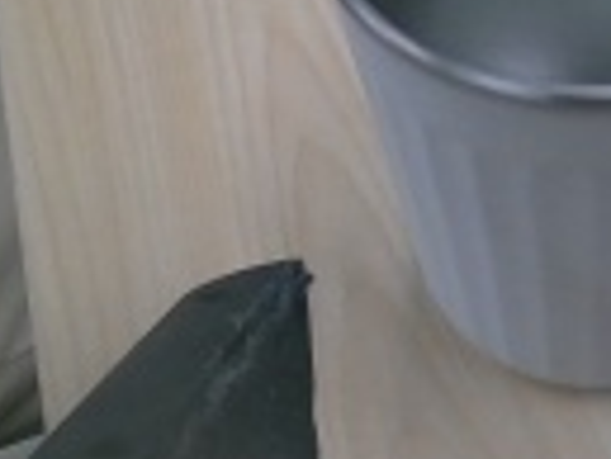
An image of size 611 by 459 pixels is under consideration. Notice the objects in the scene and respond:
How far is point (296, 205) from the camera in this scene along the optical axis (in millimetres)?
252

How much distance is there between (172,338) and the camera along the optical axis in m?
0.090

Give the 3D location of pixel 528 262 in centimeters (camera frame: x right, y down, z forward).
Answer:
(3.7, 0.5, 16.6)

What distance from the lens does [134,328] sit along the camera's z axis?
0.796ft

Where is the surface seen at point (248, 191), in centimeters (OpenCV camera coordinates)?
(-1.2, -0.9, 25.7)

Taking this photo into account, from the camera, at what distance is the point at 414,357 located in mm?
222

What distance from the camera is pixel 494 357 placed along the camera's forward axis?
0.208 metres

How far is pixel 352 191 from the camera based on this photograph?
0.250m

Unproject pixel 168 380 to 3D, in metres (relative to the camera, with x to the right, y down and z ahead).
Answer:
(-0.010, 0.012, 0.082)

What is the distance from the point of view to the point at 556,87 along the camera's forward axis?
0.126 m

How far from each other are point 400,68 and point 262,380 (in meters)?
0.061

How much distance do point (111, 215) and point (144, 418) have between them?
189 mm

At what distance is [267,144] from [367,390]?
7.3 centimetres

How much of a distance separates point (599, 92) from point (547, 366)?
0.290 ft

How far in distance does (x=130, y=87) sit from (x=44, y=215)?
0.135 feet

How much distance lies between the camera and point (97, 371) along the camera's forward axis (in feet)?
0.783

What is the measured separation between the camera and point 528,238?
160 mm
